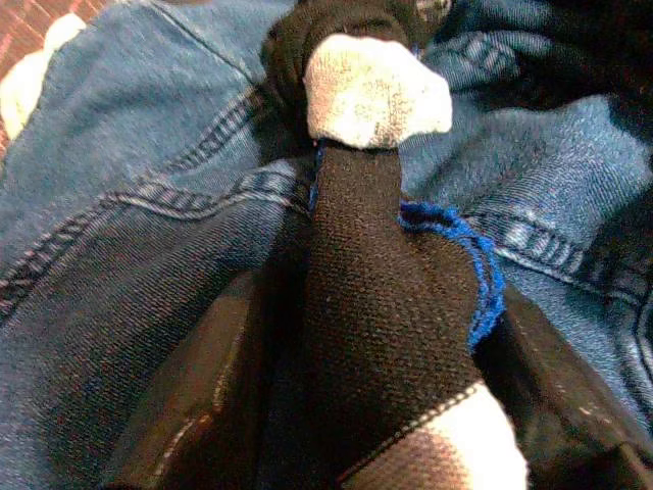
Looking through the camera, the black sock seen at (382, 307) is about 6.2 centimetres away.
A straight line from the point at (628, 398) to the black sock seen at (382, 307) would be 6.7 centimetres long.
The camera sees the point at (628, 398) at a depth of 8.9 centimetres.
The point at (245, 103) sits 14.5 centimetres from the camera.
